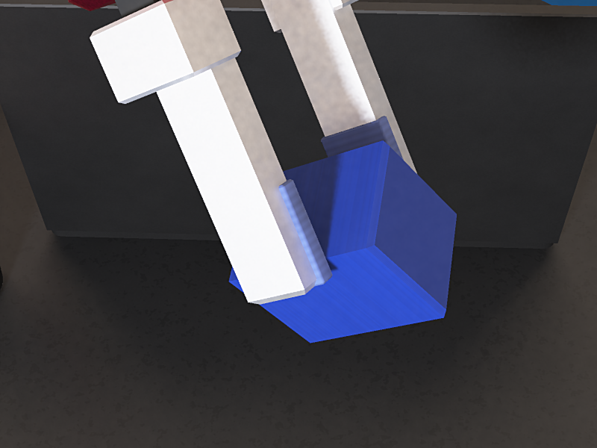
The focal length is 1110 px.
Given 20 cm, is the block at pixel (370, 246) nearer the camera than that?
No
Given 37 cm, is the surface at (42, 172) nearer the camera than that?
No
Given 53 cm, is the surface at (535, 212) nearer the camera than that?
No
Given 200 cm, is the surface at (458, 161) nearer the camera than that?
Yes
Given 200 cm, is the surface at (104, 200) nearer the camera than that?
Yes
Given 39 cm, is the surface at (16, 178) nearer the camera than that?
No
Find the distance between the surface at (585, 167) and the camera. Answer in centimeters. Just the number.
82.0
